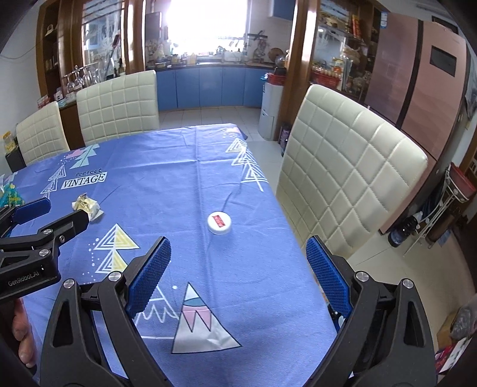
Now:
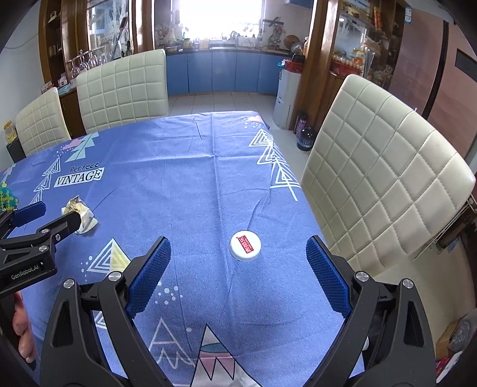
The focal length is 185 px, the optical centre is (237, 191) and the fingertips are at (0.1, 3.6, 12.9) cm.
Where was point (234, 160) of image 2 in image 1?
[213, 163]
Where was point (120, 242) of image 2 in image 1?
[122, 226]
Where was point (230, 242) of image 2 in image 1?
[207, 220]
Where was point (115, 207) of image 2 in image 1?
[117, 201]
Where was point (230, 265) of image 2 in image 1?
[207, 237]
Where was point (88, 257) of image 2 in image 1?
[95, 239]
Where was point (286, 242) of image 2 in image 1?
[252, 221]
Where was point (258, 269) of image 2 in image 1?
[229, 240]
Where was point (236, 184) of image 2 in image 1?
[214, 180]
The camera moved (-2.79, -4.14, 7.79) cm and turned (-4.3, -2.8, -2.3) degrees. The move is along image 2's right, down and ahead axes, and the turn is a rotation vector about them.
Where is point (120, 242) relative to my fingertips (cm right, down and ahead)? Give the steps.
Same point in image 1: (122, 226)
Lens distortion: too large to triangulate
Depth by eye ~ 22.2 cm
Right of the camera ~ -17.1 cm
Down from the camera ~ 7.5 cm
Offset = (right, down, depth) - fingertips = (-17.1, 7.5, 22.2) - (0.1, 3.6, 12.9) = (-17.2, 3.9, 9.3) cm
Would closing now pinch that exact spot? no
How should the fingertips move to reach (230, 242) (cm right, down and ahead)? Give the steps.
Same point in image 1: (207, 220)
Lens distortion: small
With the camera's turn undone = (207, 220) rotated by (4.3, 2.8, 2.3) degrees = (216, 205)
Parallax in y = 205 - 242 = -37 px
Pixels from centre = 205 - 191 = 14 px
Depth = (focal length * move down - pixels from centre * move ahead) / parallax = (185 * (-4.14) - 14 * 7.79) / (-37) = (-765.9 - 109.06) / (-37) = -874.96 / (-37) = 23.6 cm
Right of the camera ~ -1.0 cm
Down from the camera ~ 6.7 cm
Offset = (right, down, depth) - fingertips = (-1.0, 6.7, 23.6) - (0.1, 3.6, 12.9) = (-1.1, 3.1, 10.7) cm
Would closing now pinch that exact spot? no
